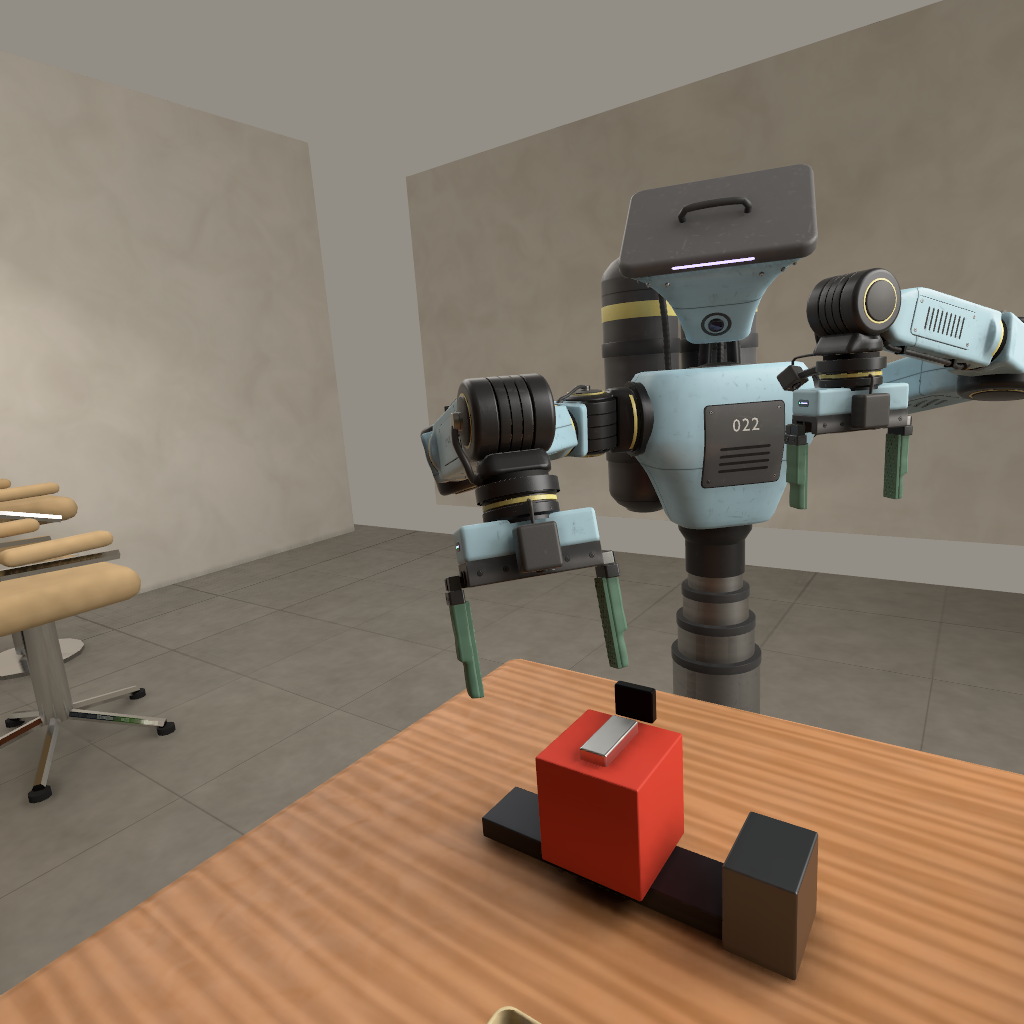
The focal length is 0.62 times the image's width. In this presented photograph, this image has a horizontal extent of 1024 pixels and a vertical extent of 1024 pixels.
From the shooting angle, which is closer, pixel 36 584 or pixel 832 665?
pixel 36 584

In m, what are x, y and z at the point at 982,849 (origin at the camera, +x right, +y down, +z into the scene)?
(0.396, 0.284, 0.548)

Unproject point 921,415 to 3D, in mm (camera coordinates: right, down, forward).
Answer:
(2490, -587, 3963)

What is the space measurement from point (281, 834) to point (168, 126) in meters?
4.78

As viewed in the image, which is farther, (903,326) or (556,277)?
(556,277)

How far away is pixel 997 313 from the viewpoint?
0.75 meters

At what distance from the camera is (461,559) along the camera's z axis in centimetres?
51.6

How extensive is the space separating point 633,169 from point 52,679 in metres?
4.59

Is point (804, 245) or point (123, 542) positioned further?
point (123, 542)

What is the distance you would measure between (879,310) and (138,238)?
446.5 centimetres

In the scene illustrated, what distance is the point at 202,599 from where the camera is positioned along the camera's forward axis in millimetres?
3888

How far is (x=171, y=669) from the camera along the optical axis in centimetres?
289.6

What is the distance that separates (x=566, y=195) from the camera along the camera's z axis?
500.1 cm

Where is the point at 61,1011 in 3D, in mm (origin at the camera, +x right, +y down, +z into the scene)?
(-318, 352, 460)

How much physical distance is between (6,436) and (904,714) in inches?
170.78

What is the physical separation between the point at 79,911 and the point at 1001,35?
5.32m

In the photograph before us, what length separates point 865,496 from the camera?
4.23 metres

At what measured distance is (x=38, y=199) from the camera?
353.7 centimetres

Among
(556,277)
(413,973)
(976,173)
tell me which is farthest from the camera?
(556,277)

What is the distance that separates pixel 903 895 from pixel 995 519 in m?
4.22

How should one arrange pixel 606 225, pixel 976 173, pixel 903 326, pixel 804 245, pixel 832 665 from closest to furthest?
1. pixel 903 326
2. pixel 804 245
3. pixel 832 665
4. pixel 976 173
5. pixel 606 225

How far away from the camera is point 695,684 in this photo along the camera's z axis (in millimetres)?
1191

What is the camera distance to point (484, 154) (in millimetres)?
5342
